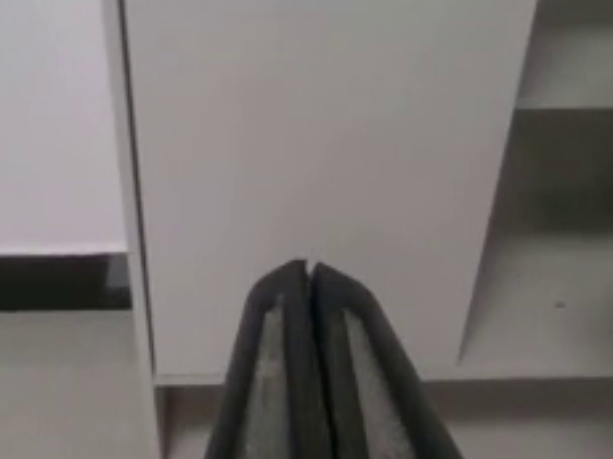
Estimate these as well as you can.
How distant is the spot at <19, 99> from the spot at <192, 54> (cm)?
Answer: It's about 29.9cm.
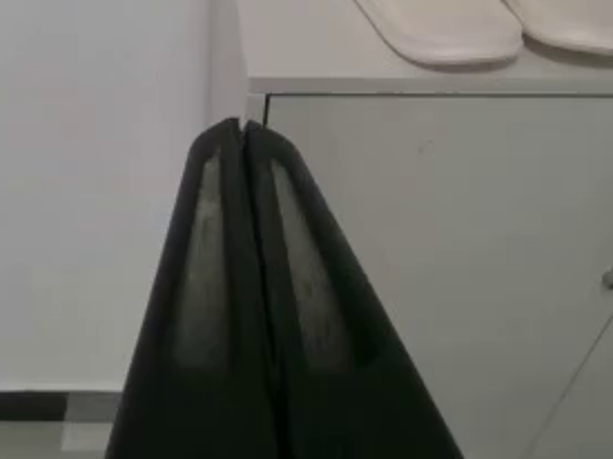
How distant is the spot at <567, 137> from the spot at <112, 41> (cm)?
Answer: It's about 33.9cm.
